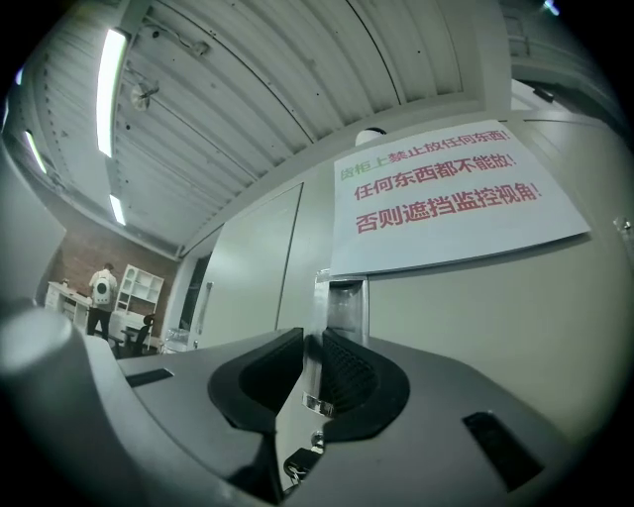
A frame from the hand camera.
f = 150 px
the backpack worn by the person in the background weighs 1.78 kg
At what distance from the camera does the metal handle at <342, 302> appear? Use millimetres. Format: JSON
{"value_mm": 113}
What's the depth to the point at <209, 195>? Use millimetres. Format: JSON
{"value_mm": 1671}
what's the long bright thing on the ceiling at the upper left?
a light fixture
which of the point at <291, 147> and the point at <282, 235> does the camera see from farther away
Format: JSON
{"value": "point at <291, 147>"}
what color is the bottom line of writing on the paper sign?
red
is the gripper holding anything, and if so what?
doesn't look like it's holding anything
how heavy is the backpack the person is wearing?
1.78 kg
